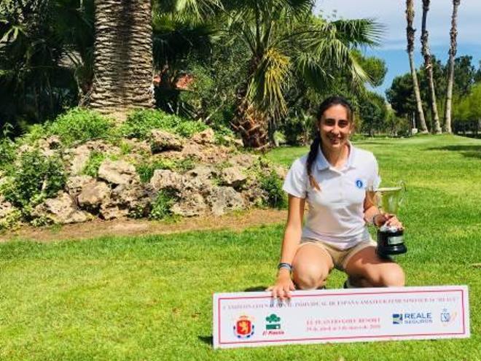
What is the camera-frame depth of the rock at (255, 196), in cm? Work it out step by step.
Edge pixels: (241, 192), (265, 192)
Physical size parallel to the image plane ≈ 32.5 cm
Apparent size = 265 - 241 = 24 px
Focal length ≈ 600 px
Distance = focal length · physical size / apparent size = 600 · 32.5 / 24 = 812.5 cm
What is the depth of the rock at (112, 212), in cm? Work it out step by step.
Edge pixels: (100, 215), (128, 210)
Physical size parallel to the image plane ≈ 34.7 cm
Apparent size = √((128 - 100)² + (215 - 210)²) = 28 px
Distance = focal length · physical size / apparent size = 600 · 34.7 / 28 = 743.6 cm
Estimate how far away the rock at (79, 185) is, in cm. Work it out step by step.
Edge pixels: (69, 193), (91, 176)
Physical size parallel to the image plane ≈ 33.9 cm
Apparent size = √((91 - 69)² + (193 - 176)²) = 28 px
Distance = focal length · physical size / apparent size = 600 · 33.9 / 28 = 726.4 cm
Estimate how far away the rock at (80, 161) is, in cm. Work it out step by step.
Edge pixels: (83, 144), (77, 174)
Physical size parallel to the image plane ≈ 39.2 cm
Apparent size = √((83 - 77)² + (174 - 144)²) = 31 px
Distance = focal length · physical size / apparent size = 600 · 39.2 / 31 = 758.7 cm
